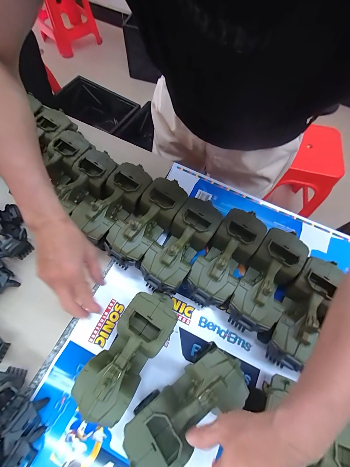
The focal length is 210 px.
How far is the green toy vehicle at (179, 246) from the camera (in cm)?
40.6
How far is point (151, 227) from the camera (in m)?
0.381
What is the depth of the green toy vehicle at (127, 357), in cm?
33.5
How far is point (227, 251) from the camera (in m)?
0.360
